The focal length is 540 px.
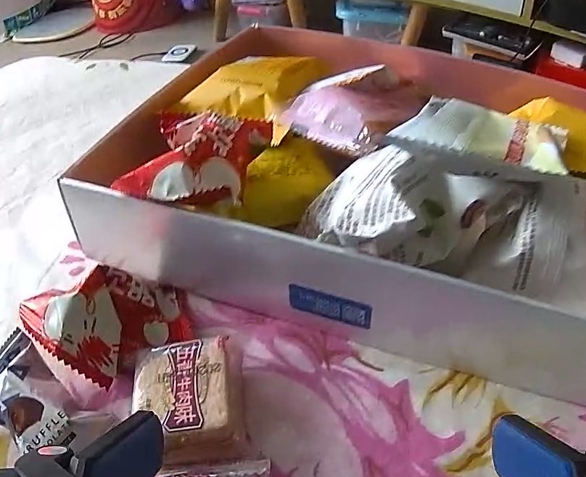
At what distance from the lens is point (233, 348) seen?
187mm

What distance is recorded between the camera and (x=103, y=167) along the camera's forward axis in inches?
9.42

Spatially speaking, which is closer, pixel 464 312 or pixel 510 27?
pixel 464 312

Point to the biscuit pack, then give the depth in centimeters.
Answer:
(191, 401), 16.6 centimeters

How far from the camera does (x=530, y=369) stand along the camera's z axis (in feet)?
0.582

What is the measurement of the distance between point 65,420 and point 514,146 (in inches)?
7.37

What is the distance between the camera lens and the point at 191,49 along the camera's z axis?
3.899 feet

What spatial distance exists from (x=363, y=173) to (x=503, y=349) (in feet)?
0.283

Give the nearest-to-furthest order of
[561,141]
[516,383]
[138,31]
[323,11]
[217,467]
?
[217,467] < [516,383] < [561,141] < [323,11] < [138,31]

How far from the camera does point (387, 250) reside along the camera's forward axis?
18.5 cm

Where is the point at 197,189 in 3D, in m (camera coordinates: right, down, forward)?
(-0.036, -0.019, 0.201)

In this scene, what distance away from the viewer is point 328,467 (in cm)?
16.6

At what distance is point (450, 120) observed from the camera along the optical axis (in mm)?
182

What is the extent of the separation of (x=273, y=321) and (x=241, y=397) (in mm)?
41

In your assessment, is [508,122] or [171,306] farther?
[171,306]

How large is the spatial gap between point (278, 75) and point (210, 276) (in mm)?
118

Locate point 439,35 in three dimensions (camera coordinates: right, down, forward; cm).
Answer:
(30.7, -44.5, 108.0)

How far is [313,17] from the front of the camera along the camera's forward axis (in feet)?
3.824
